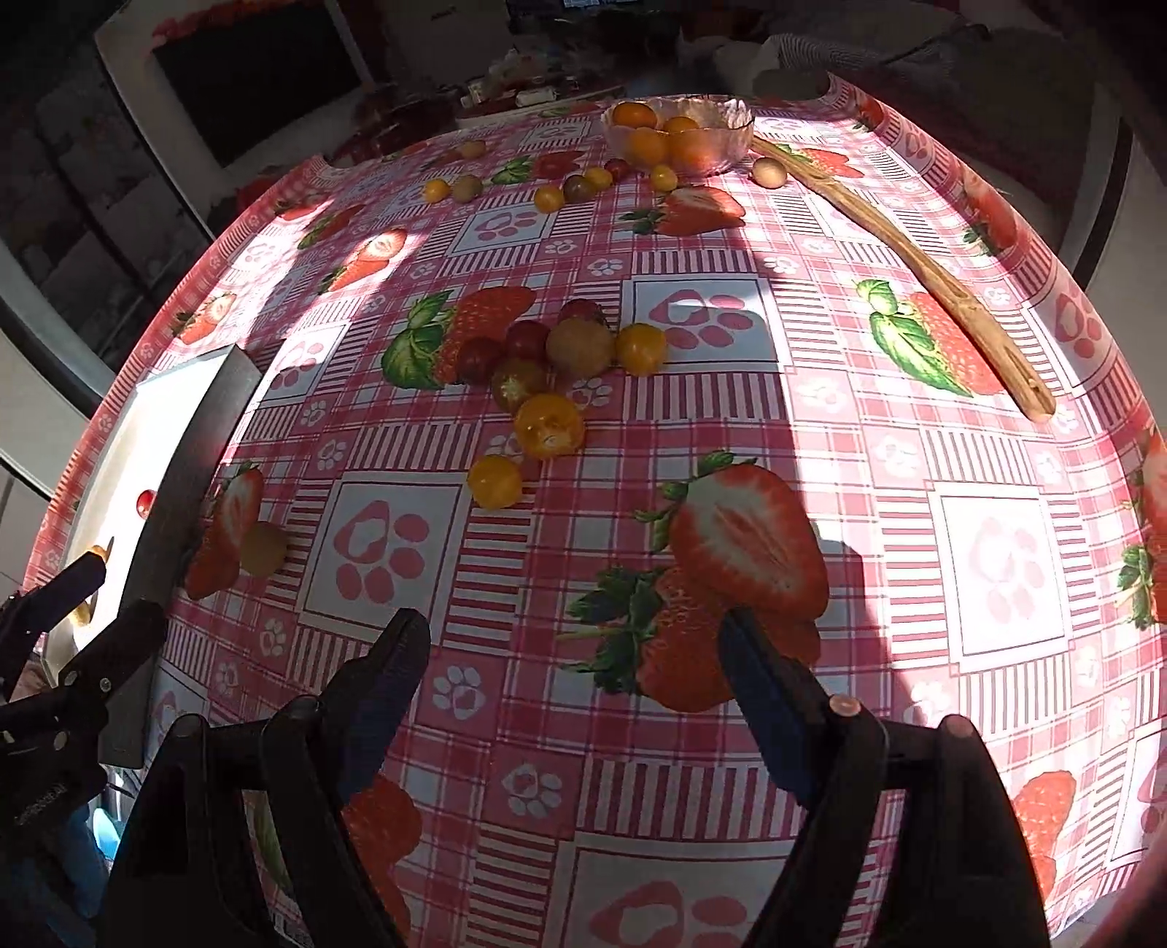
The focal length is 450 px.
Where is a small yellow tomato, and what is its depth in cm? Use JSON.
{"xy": [642, 347], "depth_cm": 16.8}
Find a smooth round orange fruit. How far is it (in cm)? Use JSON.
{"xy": [629, 117], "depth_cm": 25.7}
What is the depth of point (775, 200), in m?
0.237
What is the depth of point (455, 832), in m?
0.112
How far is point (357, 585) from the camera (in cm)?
16.2
